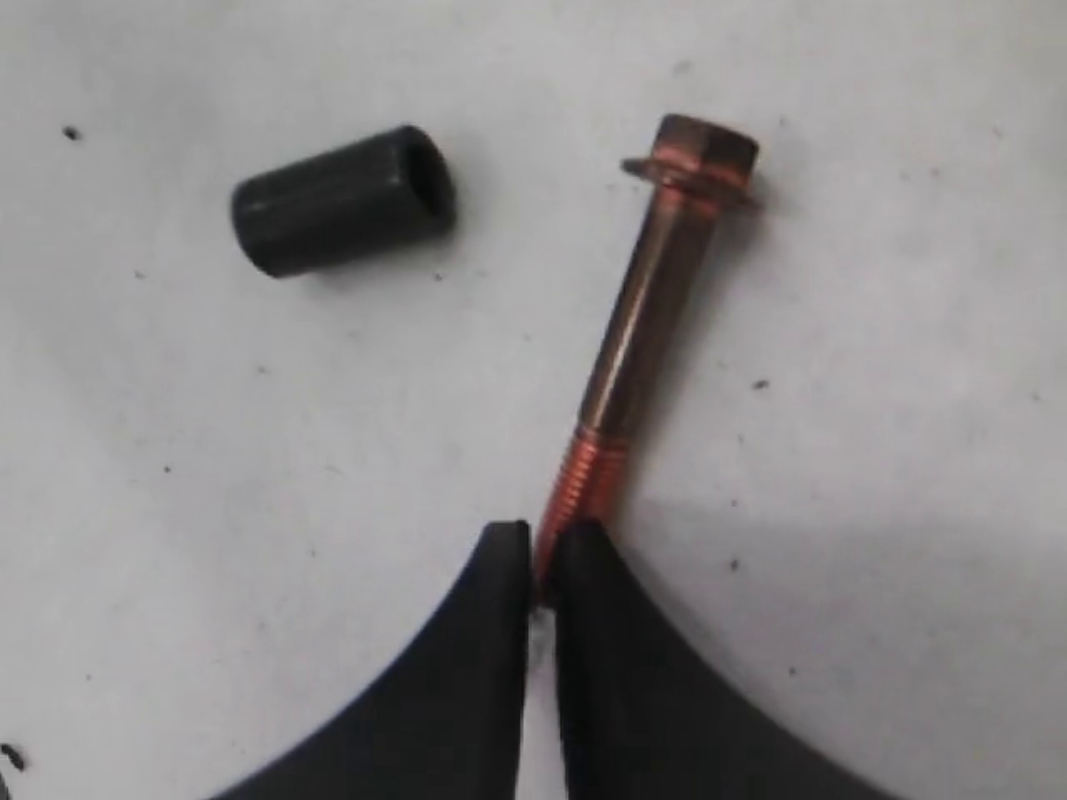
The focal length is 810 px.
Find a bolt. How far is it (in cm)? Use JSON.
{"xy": [702, 162], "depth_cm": 10.3}
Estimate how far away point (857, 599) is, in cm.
11.6
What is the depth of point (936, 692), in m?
0.112
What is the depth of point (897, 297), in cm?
11.3
